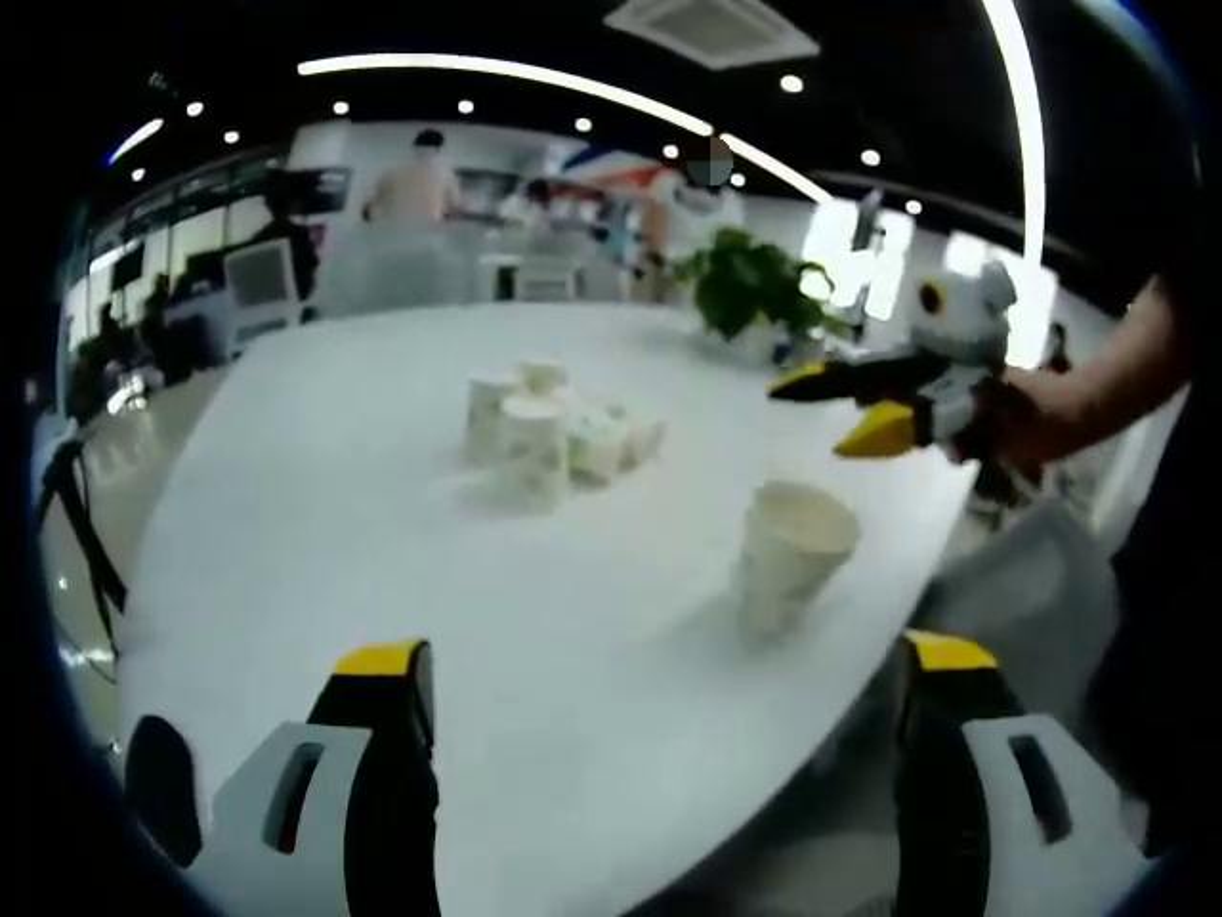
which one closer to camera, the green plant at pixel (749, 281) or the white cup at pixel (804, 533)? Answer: The white cup
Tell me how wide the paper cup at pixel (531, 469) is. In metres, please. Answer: 0.050 m
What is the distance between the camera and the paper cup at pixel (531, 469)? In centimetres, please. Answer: 30.8 cm
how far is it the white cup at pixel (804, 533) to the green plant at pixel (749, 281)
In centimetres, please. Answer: 65.7 cm
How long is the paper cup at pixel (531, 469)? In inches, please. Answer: 3.6 in
